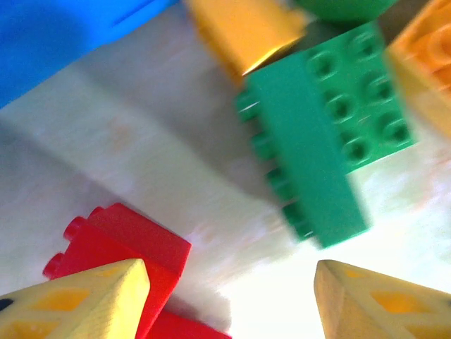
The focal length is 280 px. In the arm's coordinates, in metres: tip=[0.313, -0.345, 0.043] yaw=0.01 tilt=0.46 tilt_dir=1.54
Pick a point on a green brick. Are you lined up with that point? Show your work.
Green brick: at (324, 141)
Going straight down, the gripper lands at: (227, 232)
Error right in the image ≈ 0.030 m
Error up in the image ≈ 0.040 m
Image right, in the arm's axes = (cos(yaw), sin(yaw)) = (cos(0.01), sin(0.01)) = (1.000, 0.010)
Image up, in the arm's axes = (-sin(yaw), cos(yaw)) = (-0.010, 1.000)
Move = error right × image right + error up × image up = 0.030 × (1.000, 0.010) + 0.040 × (-0.010, 1.000) = (0.030, 0.040) m
Target = tip + move = (0.313, -0.345) + (0.030, 0.040) = (0.343, -0.305) m
Distance to move = √(0.030² + 0.040²) = 0.050 m
Lined up (within 0.02 m)? 0.050 ≥ 0.02, so no
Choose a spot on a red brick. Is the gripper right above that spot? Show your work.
Red brick: at (120, 240)
Going straight down, the gripper lands at: (227, 232)
Error right in the image ≈ -0.038 m
Error up in the image ≈ 0.004 m
Image right, in the arm's axes = (cos(yaw), sin(yaw)) = (cos(0.01), sin(0.01)) = (1.000, 0.010)
Image up, in the arm's axes = (-sin(yaw), cos(yaw)) = (-0.010, 1.000)
Move = error right × image right + error up × image up = -0.038 × (1.000, 0.010) + 0.004 × (-0.010, 1.000) = (-0.038, 0.004) m
Target = tip + move = (0.313, -0.345) + (-0.038, 0.004) = (0.275, -0.341) m
Distance to move = √((-0.038)² + 0.004²) = 0.038 m
Lined up (within 0.02 m)? 0.038 ≥ 0.02, so no
